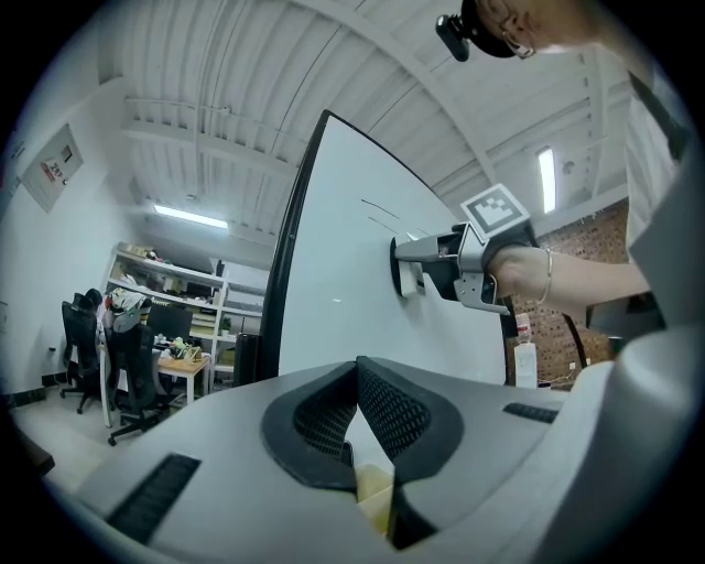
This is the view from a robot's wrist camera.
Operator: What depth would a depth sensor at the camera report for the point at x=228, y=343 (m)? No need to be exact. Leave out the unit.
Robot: 2.2
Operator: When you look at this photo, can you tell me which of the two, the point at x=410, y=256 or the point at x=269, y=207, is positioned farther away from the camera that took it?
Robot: point at x=269, y=207
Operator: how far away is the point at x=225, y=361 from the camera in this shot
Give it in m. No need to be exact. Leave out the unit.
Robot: 1.9
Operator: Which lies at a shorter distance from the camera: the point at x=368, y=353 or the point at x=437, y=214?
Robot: point at x=368, y=353
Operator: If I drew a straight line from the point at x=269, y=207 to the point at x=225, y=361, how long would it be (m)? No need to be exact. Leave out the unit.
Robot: 2.3
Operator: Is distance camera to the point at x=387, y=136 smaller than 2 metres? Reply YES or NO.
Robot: YES
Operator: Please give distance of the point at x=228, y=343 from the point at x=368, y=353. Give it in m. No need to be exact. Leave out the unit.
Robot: 2.9
